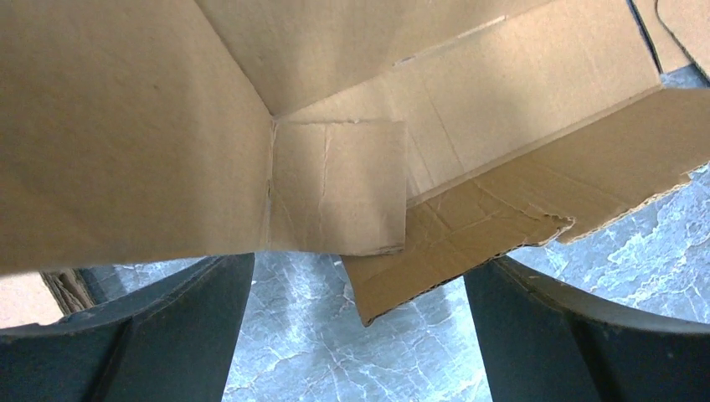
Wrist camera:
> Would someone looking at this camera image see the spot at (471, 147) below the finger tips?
no
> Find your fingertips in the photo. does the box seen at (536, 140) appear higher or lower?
higher
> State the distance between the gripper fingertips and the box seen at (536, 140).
9.9 cm
